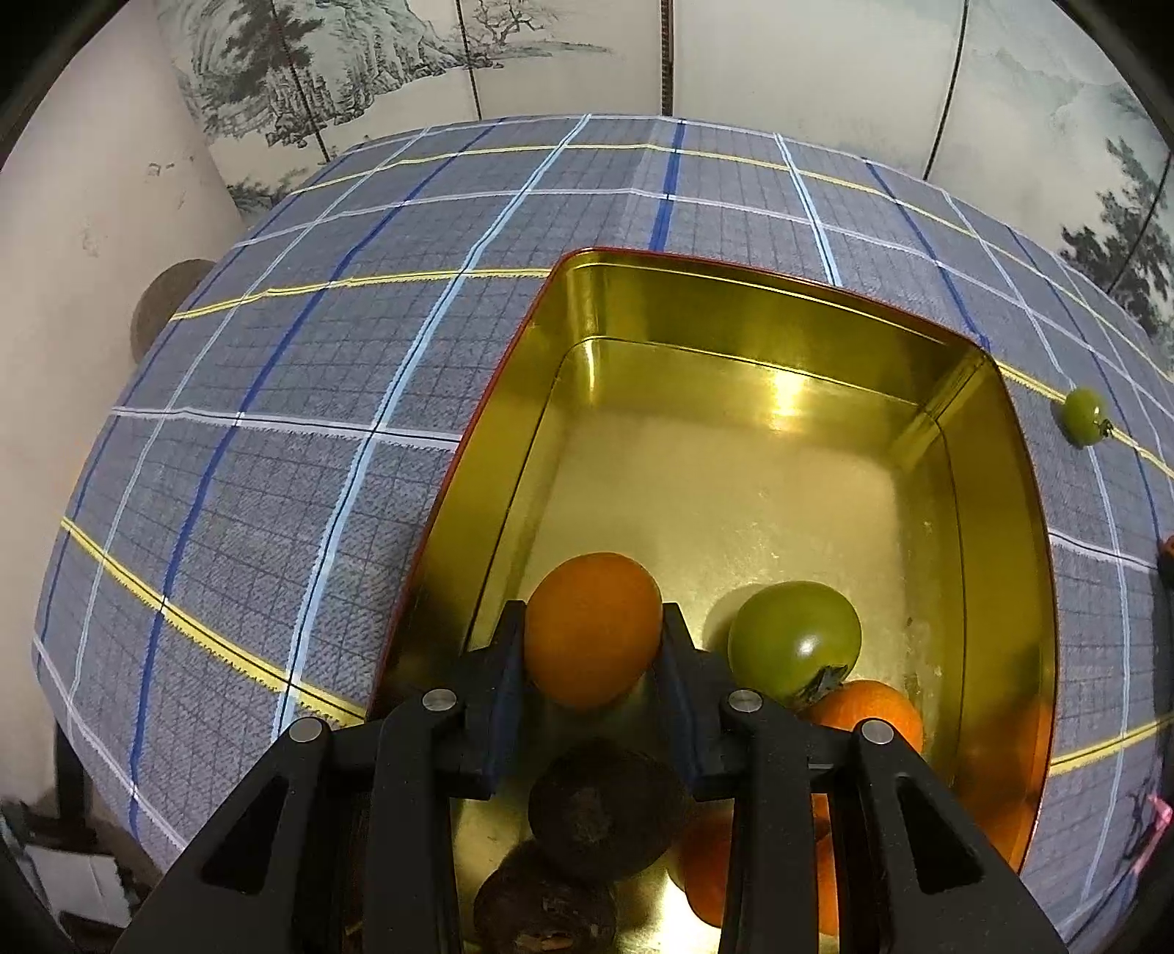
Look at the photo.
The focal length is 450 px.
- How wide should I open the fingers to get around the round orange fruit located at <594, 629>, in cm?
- 3.3 cm.
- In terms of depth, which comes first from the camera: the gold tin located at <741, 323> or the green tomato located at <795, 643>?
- The green tomato.
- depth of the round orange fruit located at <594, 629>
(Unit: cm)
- 10.0 cm.
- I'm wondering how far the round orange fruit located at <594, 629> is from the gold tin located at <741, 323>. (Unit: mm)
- 128 mm.
